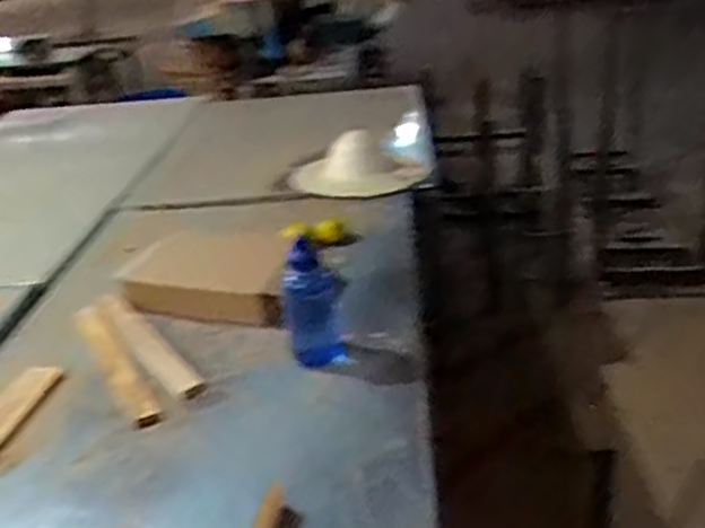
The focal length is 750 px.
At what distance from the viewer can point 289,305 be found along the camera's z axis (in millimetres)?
1461

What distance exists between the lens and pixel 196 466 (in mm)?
1189

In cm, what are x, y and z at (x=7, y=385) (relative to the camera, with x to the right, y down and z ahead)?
(-67.3, 23.7, 145.2)

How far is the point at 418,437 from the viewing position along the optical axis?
1217 mm

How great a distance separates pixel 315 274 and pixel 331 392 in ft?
0.75

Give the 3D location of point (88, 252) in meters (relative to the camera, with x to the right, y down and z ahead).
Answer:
(-0.705, -0.032, 1.991)

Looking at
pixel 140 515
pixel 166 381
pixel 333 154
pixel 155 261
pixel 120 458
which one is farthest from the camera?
pixel 333 154

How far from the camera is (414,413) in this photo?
4.130ft

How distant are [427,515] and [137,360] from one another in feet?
2.32

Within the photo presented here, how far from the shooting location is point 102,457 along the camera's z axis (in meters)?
1.26

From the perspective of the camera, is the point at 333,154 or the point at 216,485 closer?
the point at 216,485

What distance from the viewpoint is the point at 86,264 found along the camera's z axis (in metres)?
1.95

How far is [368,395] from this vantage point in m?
1.31

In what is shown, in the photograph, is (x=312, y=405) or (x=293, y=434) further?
(x=312, y=405)

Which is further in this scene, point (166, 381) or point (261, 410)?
point (166, 381)

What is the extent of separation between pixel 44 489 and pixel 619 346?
1.99 metres

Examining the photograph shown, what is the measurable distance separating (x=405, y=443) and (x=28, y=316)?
1.00 m

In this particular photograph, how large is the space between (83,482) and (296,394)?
0.40 m

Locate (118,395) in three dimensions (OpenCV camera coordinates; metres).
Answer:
(-0.440, 0.247, 1.398)

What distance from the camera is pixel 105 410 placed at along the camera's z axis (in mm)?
1362

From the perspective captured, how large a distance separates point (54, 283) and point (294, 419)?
0.90m

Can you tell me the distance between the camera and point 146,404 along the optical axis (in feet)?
4.49

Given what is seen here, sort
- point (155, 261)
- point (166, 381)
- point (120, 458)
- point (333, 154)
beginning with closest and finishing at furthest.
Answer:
1. point (120, 458)
2. point (166, 381)
3. point (155, 261)
4. point (333, 154)
